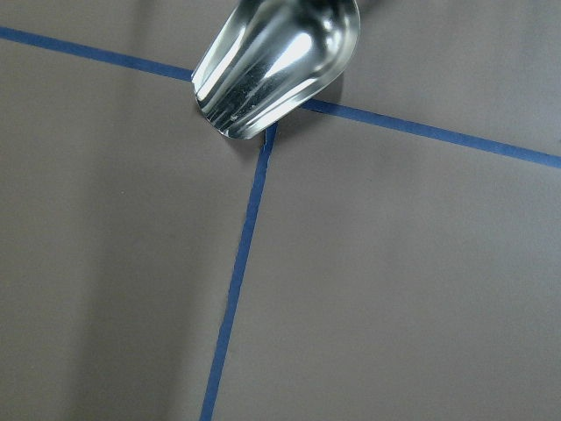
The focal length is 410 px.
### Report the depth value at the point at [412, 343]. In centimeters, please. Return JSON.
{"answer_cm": 36.1}

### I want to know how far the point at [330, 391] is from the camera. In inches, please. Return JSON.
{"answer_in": 14.1}

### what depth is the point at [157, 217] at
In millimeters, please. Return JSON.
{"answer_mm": 351}

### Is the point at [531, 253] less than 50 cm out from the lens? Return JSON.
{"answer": true}

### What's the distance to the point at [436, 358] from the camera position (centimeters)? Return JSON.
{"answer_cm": 36.2}

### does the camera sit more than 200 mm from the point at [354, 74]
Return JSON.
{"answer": true}

